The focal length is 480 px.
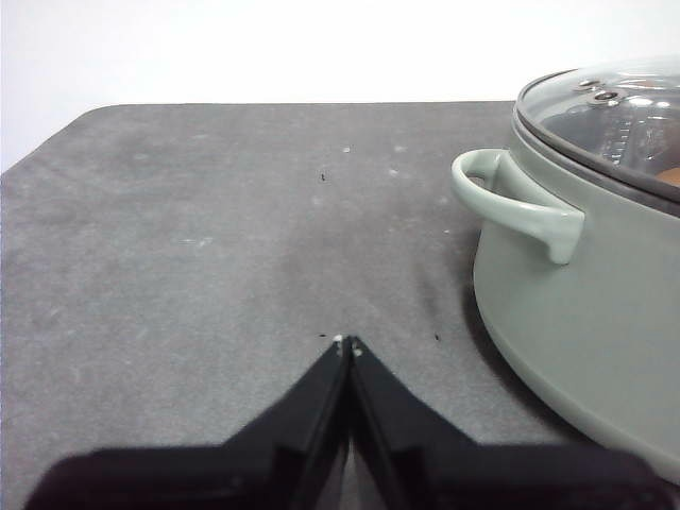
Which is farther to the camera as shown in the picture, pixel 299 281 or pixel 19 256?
pixel 19 256

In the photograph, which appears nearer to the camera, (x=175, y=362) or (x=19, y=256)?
(x=175, y=362)

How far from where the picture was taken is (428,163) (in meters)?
0.545

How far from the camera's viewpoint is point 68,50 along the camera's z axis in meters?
0.687

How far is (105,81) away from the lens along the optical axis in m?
0.711

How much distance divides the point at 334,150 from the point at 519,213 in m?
0.407

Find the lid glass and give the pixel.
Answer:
(611, 118)

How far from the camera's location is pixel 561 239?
198mm

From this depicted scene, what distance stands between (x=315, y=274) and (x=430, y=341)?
0.345 ft

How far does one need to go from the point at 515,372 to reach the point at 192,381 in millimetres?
179

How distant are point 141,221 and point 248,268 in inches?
5.06

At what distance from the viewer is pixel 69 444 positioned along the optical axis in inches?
9.56

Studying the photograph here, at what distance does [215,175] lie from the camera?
1.686 feet

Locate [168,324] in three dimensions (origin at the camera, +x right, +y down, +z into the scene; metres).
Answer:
(-0.118, 0.045, 0.317)

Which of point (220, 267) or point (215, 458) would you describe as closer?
point (215, 458)

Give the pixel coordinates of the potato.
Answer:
(669,173)

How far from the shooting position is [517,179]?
22.5cm

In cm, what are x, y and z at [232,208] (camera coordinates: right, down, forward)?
(-10.8, -4.4, 45.1)

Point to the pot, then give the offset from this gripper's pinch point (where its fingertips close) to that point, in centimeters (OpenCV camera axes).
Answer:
(574, 308), offset (9.8, -0.4, 7.6)

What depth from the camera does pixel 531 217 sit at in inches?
7.68
